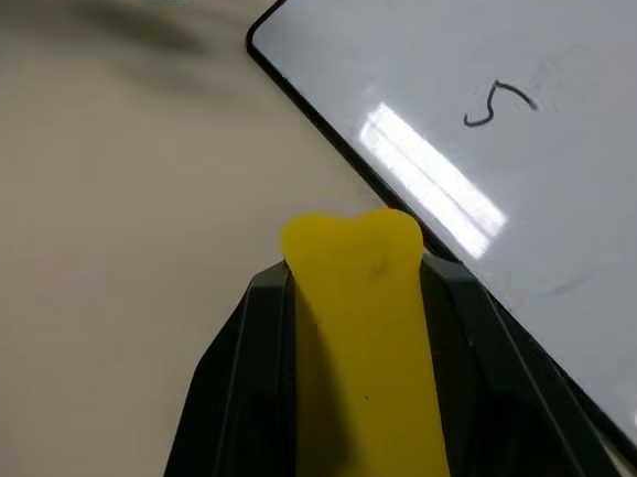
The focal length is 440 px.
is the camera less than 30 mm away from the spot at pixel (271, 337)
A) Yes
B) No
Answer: B
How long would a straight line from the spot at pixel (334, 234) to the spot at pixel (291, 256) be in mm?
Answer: 10 mm
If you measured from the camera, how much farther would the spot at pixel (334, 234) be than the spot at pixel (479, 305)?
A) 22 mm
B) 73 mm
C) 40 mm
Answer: A
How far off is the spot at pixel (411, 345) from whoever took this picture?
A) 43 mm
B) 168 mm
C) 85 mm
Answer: C
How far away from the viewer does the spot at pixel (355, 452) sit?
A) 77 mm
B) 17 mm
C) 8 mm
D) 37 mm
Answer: A
